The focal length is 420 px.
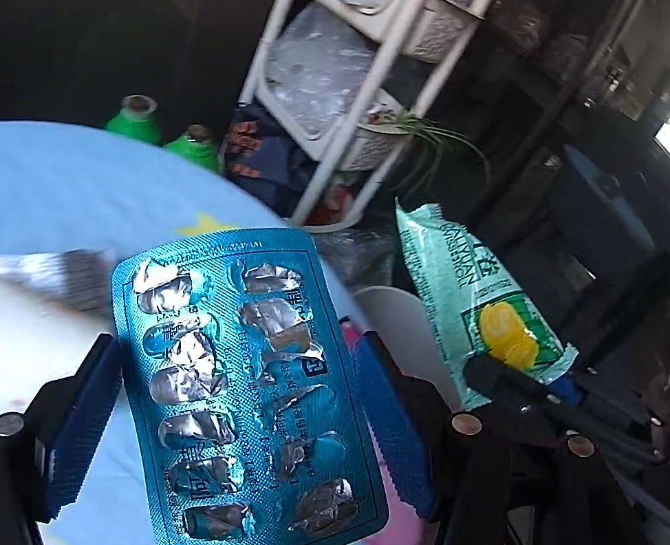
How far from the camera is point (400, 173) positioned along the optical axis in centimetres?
97.6

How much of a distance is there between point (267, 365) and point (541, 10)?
42.72 inches

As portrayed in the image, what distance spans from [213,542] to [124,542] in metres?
0.136

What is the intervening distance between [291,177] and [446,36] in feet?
1.509

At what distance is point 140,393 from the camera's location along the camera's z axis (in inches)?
4.08

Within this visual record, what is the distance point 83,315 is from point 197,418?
13.1cm

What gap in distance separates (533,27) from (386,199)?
1.940ft

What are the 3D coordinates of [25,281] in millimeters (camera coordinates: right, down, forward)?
(-168, 8, 187)

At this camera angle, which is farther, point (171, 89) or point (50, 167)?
point (171, 89)

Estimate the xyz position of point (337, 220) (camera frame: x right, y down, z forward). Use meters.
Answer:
(0.007, -0.136, 1.114)

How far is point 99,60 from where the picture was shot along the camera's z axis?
81.4 cm

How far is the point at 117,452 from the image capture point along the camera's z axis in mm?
202

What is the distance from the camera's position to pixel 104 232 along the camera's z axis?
28.4 cm

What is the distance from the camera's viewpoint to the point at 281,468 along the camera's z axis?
0.330 feet

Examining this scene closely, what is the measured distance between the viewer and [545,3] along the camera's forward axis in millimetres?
781

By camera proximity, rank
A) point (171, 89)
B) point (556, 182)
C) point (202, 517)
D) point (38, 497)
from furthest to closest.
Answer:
1. point (556, 182)
2. point (171, 89)
3. point (202, 517)
4. point (38, 497)

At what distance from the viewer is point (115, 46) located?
2.668ft

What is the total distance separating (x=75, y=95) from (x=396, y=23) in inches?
31.19

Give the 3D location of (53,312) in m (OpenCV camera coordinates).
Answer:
(-0.139, 0.023, 0.178)

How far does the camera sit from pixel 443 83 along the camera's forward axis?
32.37 inches

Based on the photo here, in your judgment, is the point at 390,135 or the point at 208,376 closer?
the point at 208,376

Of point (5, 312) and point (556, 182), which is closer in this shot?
point (5, 312)

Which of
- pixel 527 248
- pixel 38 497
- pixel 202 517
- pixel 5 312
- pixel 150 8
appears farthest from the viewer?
pixel 527 248
